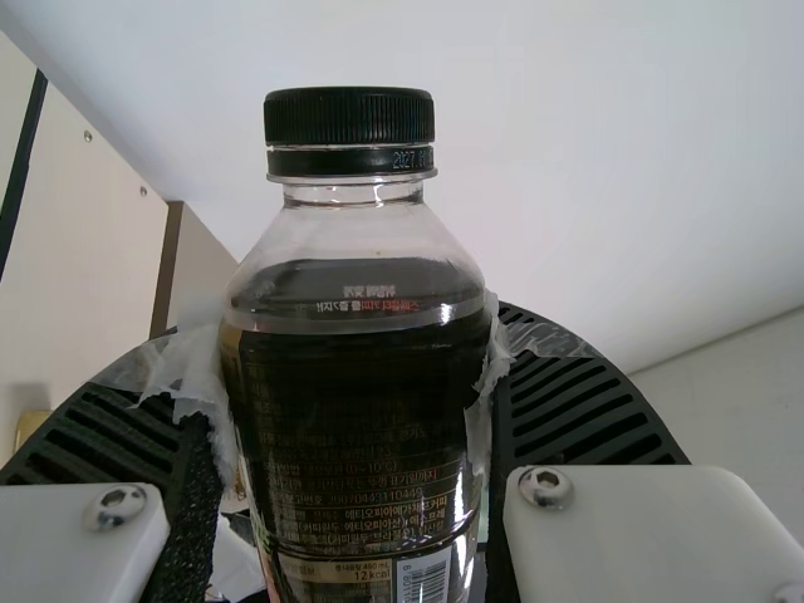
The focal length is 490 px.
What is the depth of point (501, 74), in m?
0.546
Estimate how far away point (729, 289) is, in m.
1.003
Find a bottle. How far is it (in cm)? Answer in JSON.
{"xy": [356, 325], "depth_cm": 8.9}
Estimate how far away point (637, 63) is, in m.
0.534
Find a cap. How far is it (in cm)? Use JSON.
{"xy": [339, 131], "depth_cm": 9.3}
